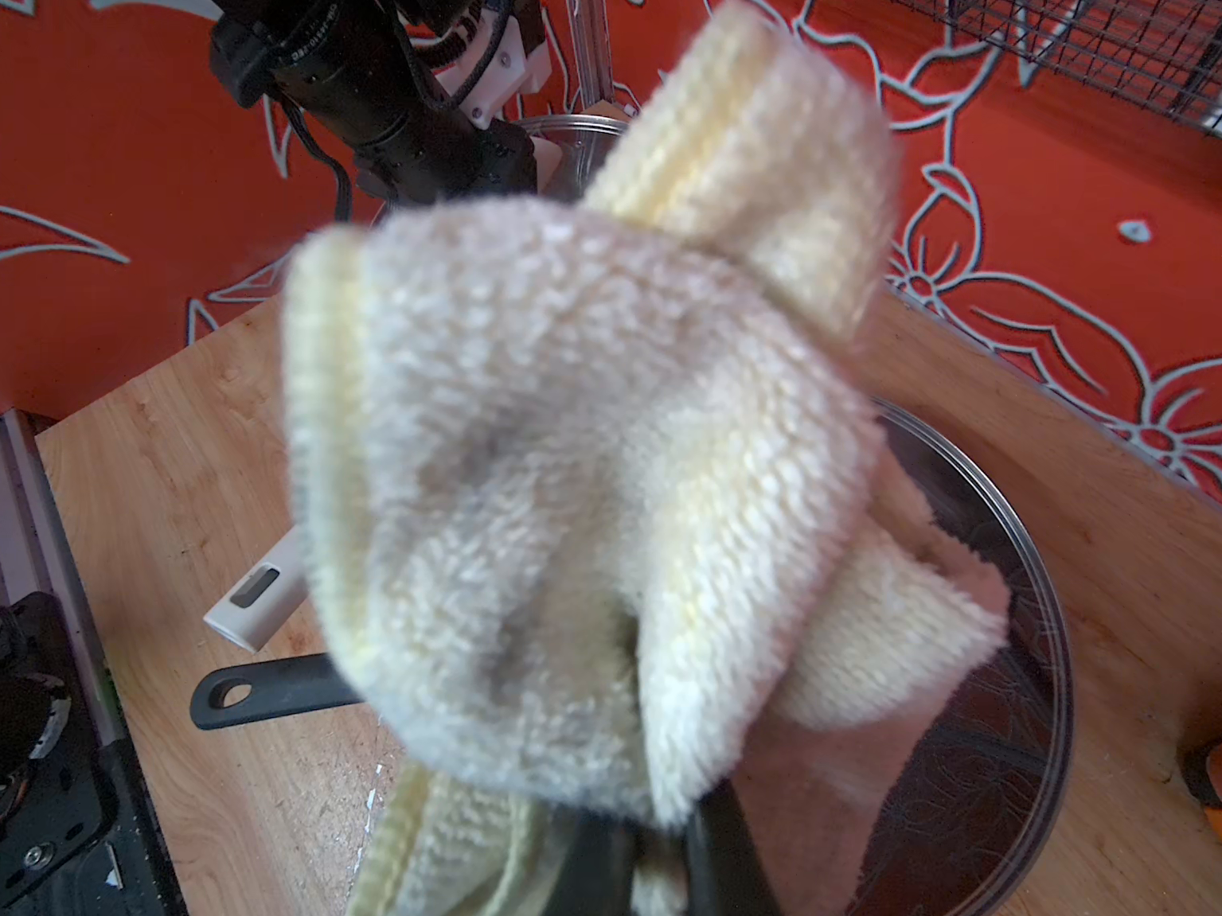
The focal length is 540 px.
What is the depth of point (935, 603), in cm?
7.5
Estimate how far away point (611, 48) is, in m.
0.697
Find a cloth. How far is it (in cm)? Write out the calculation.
Location: (589, 463)
Opposite edges: (306, 544), (871, 403)
Span in the image = √((871 - 306)² + (544 - 403)²) = 582 px
Physical span ≈ 6.3 cm
Distance from the camera = focal length · physical span / span in the image = 540 · 6.3 / 582 = 5.8 cm
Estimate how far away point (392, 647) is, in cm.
6.1
